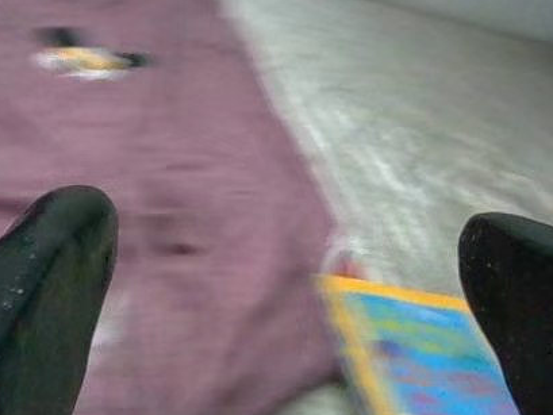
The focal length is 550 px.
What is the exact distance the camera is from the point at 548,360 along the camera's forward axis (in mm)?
77

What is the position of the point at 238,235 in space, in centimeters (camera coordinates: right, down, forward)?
(-2.8, 2.0, 39.9)

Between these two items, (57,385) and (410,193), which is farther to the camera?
(410,193)

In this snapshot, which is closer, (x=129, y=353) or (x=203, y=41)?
(x=129, y=353)

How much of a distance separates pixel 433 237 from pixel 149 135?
0.324 metres

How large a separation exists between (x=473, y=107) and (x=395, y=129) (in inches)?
10.97

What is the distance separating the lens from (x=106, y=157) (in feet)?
1.669

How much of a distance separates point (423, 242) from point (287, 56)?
486 mm

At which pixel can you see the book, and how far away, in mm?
(436, 410), 391 mm

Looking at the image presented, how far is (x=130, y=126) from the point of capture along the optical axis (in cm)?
56.1

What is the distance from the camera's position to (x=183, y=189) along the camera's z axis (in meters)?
0.403

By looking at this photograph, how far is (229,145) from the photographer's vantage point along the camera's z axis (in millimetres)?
580

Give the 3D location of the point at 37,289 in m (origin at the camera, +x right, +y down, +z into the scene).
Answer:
(-0.029, 0.010, 0.066)

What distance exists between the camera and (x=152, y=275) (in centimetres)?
32.8

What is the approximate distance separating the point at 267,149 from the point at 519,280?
1.681 ft

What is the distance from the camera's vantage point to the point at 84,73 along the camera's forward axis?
640mm

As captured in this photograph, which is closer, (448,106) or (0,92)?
(0,92)

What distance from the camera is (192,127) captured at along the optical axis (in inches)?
23.18
